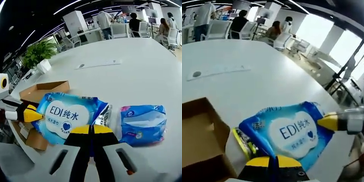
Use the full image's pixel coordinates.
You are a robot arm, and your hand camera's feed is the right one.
Which one is deeper in the image, the tabletop @ [259, 82] or point [297, 148]? the tabletop @ [259, 82]
Measure how far point [333, 106] and the tabletop @ [259, 82] are from each other. 0.438 m
Could you check if point [325, 100] is closer to the camera than 0.9 m? True or false? true
Straight-line distance, point [289, 85] to point [200, 56]? 0.511 m
Quick sanity check: point [200, 56] more than 0.18 m out from the camera? True or false? true
Is point [293, 103] less than 0.5 m out from the lens? True or false? true
Who's closer to the camera, point [316, 52] or point [333, 106]? point [333, 106]
